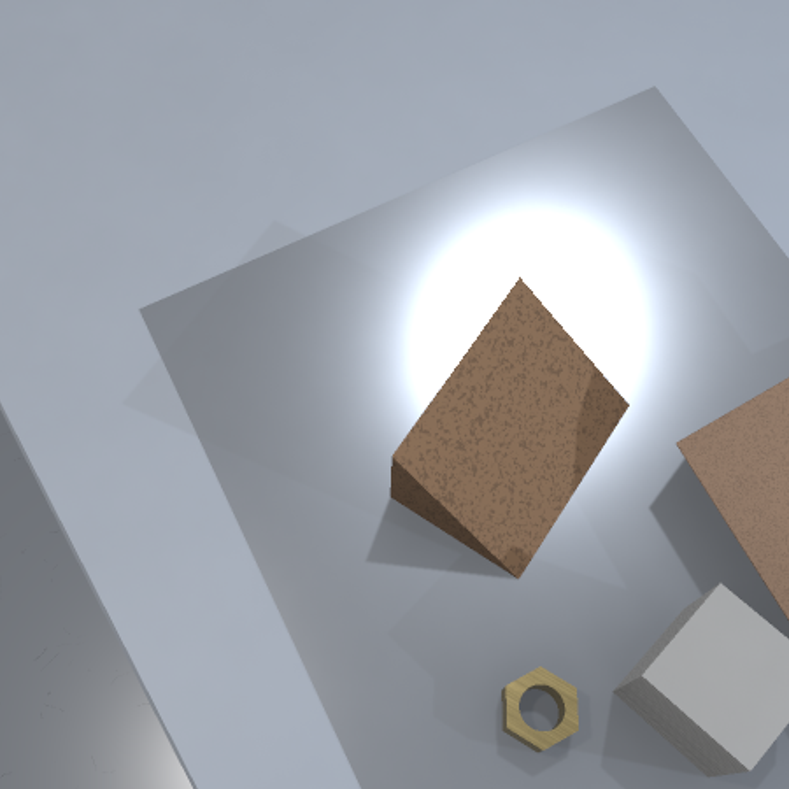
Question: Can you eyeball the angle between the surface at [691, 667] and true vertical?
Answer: About 90°

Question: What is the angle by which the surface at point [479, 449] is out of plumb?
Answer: About 52°

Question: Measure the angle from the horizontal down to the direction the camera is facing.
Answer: About 66°

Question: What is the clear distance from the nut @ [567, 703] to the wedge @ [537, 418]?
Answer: About 0.045 m

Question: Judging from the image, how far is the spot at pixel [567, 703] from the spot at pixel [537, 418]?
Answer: About 0.137 m

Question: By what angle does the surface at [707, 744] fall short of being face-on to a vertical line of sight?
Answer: About 89°

